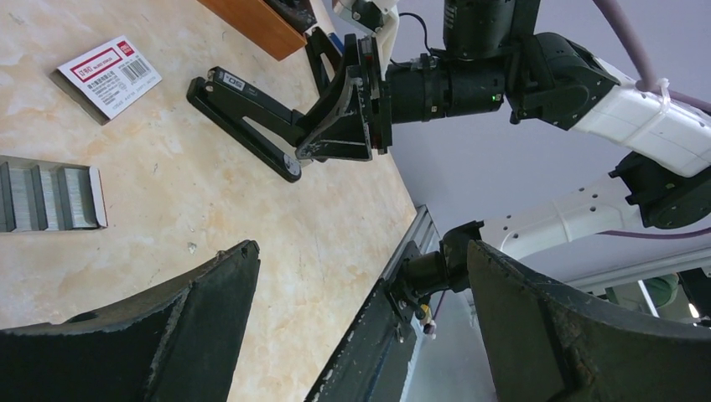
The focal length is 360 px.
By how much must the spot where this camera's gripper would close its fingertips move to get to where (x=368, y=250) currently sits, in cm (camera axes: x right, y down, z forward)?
(1.0, 5.4, 38.7)

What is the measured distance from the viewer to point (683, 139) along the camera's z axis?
1.182ft

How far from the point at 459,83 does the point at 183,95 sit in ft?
0.798

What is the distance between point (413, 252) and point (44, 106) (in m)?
0.566

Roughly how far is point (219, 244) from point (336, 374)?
0.593 feet

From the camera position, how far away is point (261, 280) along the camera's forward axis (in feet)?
1.061

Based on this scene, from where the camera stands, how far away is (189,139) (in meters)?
0.307

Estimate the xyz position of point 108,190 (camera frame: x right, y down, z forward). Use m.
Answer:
(-0.163, -0.007, 0.232)

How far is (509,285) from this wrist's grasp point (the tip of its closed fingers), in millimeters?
61

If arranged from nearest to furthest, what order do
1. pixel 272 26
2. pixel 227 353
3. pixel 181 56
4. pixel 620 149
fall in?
pixel 227 353 < pixel 181 56 < pixel 272 26 < pixel 620 149

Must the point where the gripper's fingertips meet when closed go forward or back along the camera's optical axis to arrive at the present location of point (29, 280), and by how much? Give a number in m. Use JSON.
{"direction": "forward", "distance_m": 0.031}

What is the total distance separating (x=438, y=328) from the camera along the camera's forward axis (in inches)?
26.19

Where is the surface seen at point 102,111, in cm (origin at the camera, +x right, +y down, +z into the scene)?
(-16.9, -5.8, 23.4)

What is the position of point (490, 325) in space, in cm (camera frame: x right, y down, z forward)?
(4.3, 4.2, 12.1)

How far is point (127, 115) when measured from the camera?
263 mm

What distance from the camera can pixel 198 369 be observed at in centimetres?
9.4

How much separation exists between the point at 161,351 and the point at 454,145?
0.823m

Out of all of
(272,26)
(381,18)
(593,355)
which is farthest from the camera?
(272,26)

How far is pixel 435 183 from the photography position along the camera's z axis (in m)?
0.880

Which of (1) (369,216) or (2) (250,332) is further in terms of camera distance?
(1) (369,216)

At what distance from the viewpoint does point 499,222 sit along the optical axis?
529mm

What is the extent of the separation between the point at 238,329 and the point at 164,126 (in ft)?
0.741

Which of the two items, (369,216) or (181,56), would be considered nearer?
(181,56)

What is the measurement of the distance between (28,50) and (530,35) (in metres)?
0.356

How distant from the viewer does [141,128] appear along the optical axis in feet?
0.881

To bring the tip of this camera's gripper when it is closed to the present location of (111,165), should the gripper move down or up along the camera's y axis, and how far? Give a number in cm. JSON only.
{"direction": "up", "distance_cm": 4.3}

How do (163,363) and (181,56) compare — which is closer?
(163,363)
